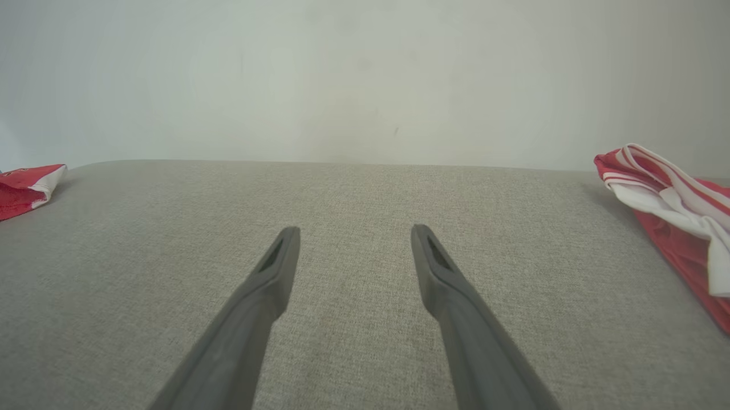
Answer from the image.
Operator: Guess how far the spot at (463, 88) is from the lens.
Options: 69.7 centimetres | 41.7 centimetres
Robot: 41.7 centimetres
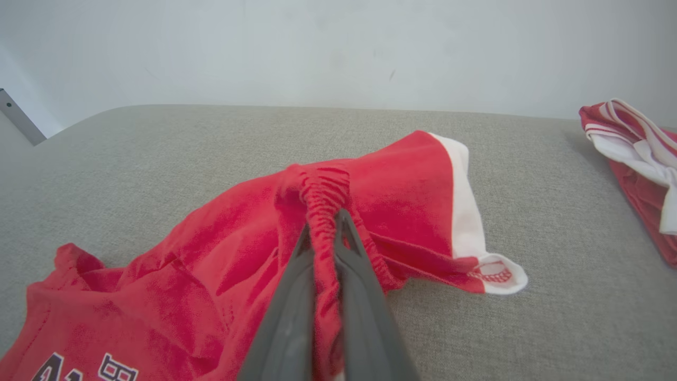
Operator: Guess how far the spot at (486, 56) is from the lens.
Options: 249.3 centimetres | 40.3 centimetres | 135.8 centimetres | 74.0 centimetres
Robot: 40.3 centimetres
